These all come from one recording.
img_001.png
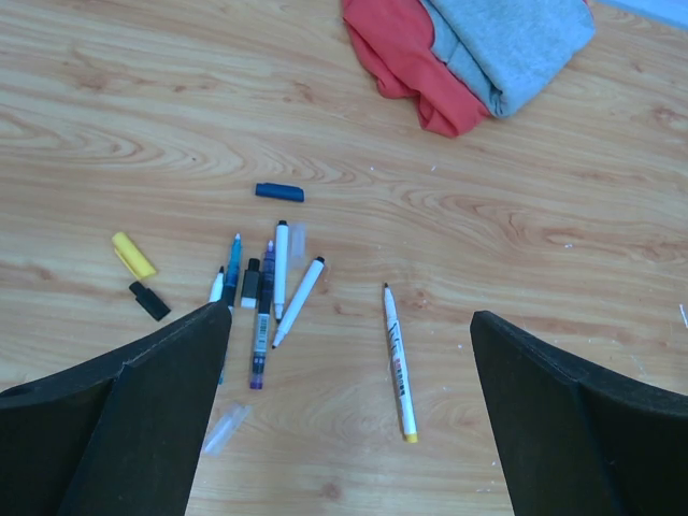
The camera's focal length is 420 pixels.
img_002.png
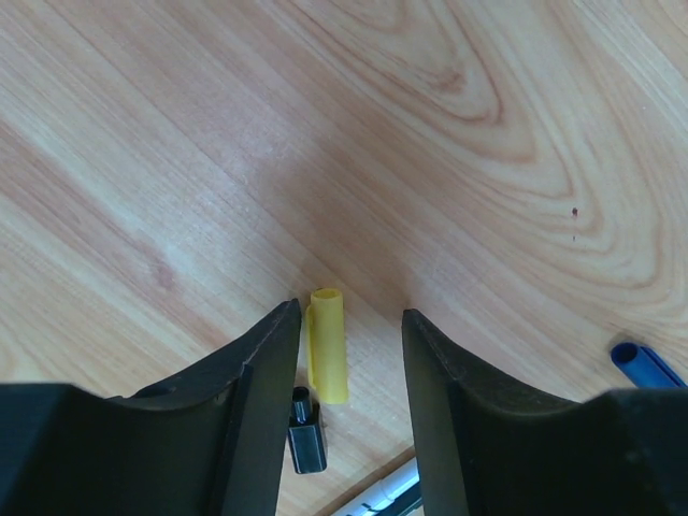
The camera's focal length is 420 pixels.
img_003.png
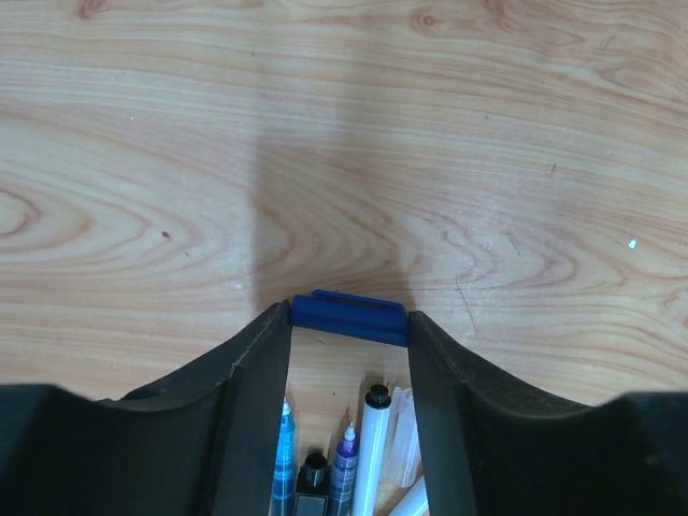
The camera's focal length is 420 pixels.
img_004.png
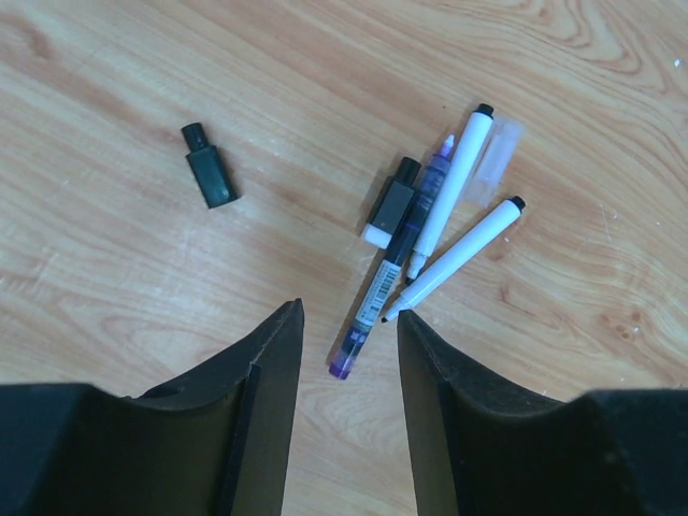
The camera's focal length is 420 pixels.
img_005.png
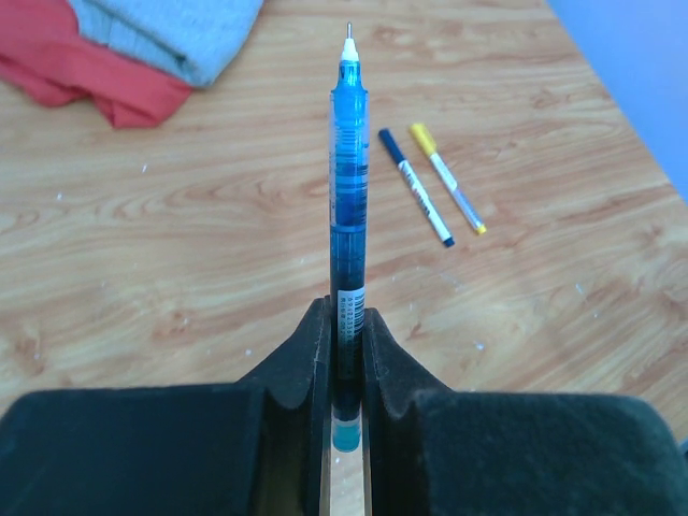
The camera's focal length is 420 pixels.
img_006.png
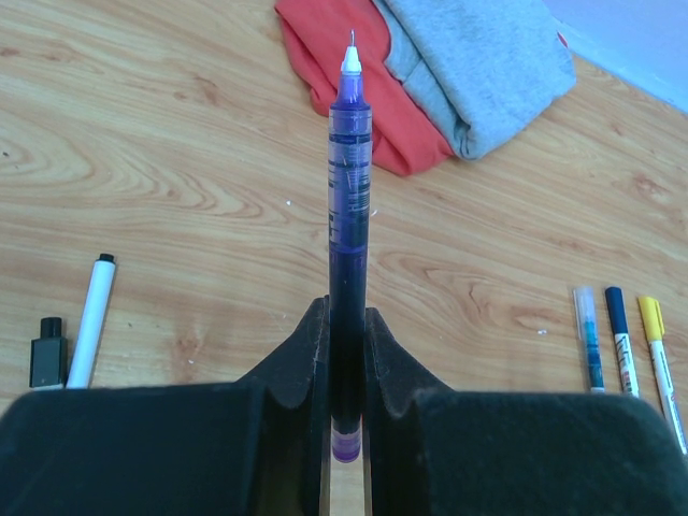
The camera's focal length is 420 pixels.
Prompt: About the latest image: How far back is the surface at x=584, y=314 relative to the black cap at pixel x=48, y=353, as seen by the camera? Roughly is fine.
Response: Depth difference is 146 millimeters.

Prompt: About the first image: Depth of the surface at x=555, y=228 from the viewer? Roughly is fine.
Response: I'd say 438 millimeters.

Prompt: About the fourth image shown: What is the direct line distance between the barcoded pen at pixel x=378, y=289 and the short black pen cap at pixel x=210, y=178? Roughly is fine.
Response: Just about 85 millimeters.

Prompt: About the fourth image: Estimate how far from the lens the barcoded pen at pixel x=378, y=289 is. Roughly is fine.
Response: It's 187 millimeters away.

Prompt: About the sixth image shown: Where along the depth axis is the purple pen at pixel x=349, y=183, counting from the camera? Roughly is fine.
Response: It's about 92 millimeters away.

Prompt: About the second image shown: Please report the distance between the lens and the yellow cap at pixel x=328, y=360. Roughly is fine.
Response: Roughly 148 millimeters from the viewpoint.

